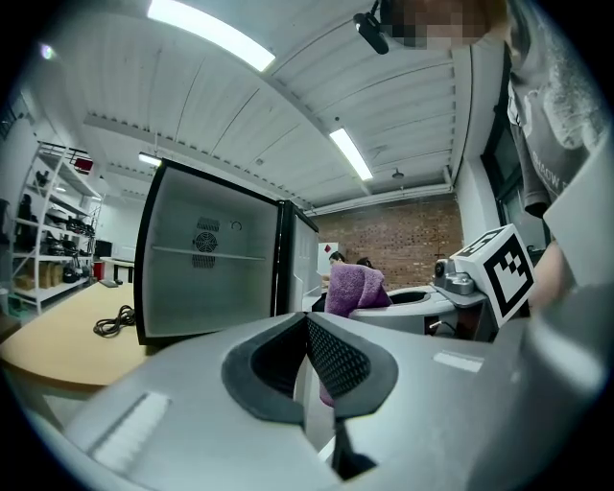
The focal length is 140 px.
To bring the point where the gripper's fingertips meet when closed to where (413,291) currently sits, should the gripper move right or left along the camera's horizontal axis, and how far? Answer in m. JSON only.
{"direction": "right", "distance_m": 0.122}

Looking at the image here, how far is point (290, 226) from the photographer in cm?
50.9

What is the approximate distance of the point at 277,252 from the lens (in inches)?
19.98

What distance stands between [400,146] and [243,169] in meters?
2.98

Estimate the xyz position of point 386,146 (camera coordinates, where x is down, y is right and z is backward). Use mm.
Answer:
(-1513, 1229, -1844)

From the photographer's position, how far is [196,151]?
202.8 cm

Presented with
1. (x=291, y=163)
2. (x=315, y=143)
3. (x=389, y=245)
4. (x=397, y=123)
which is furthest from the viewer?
(x=389, y=245)

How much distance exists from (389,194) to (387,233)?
89.5 centimetres

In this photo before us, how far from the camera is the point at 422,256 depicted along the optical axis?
2575 millimetres

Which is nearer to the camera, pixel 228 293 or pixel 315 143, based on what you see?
pixel 228 293

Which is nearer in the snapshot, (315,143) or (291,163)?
(315,143)

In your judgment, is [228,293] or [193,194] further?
[228,293]

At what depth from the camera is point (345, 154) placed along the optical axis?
71.66 inches

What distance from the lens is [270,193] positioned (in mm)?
3453

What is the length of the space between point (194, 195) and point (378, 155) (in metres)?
2.65

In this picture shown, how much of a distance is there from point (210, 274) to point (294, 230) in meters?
0.38

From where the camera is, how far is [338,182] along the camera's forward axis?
3137 millimetres

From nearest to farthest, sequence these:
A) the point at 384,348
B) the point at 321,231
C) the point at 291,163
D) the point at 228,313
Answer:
1. the point at 384,348
2. the point at 228,313
3. the point at 291,163
4. the point at 321,231

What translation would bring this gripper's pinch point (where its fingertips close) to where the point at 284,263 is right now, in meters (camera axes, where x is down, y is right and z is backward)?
(0.015, -0.085, -0.379)

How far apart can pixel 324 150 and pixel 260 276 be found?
241.3 cm

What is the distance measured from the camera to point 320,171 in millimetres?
2788

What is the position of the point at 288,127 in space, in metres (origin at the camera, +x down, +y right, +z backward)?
(-1.667, -0.269, -1.741)

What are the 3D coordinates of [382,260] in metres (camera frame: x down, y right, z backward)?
(0.399, 1.743, -3.129)

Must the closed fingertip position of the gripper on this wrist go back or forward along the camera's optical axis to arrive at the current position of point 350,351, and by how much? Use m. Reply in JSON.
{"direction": "back", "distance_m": 0.050}

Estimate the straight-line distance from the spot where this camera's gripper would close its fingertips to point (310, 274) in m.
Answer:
0.65

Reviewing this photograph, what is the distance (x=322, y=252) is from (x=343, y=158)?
2.11 m

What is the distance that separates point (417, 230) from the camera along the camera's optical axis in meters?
2.68
